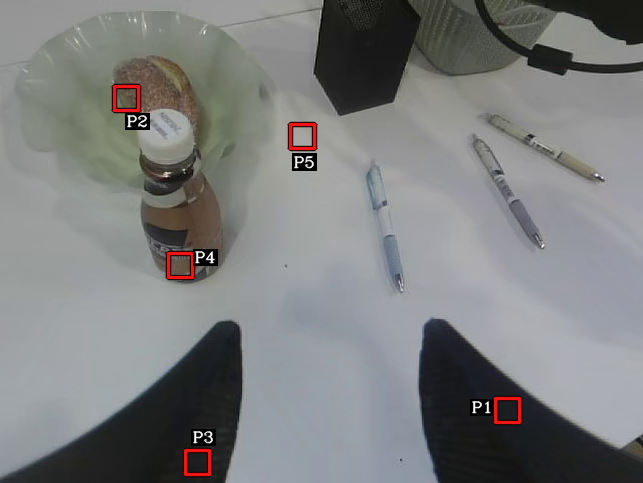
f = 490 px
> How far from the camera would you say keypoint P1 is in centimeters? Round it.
8 cm
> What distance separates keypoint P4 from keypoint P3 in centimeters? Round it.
31 cm
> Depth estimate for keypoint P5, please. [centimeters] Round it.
52 cm
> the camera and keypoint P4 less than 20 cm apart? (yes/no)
No
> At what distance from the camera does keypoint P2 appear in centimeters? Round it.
45 cm
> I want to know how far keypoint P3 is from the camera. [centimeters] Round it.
8 cm
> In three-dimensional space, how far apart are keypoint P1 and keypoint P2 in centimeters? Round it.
45 cm
